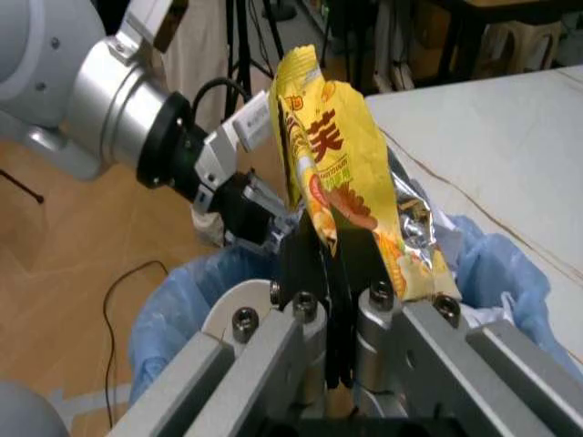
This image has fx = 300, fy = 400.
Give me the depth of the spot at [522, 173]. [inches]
15.1 inches
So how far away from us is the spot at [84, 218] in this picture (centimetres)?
152.5 centimetres
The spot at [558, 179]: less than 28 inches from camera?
Yes
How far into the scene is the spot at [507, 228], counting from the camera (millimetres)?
330 millimetres
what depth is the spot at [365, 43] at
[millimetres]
1936 millimetres
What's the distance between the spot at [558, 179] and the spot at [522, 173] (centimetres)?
4.1 centimetres
